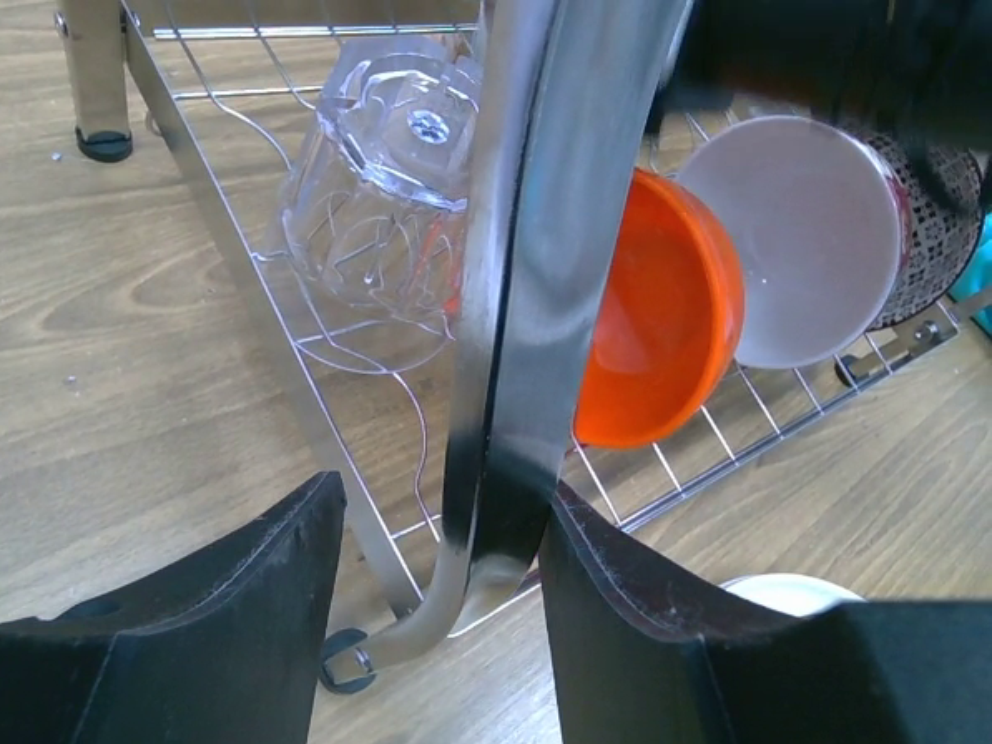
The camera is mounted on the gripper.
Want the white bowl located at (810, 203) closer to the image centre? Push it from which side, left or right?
Right.
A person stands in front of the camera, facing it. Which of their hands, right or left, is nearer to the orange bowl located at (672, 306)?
Left.
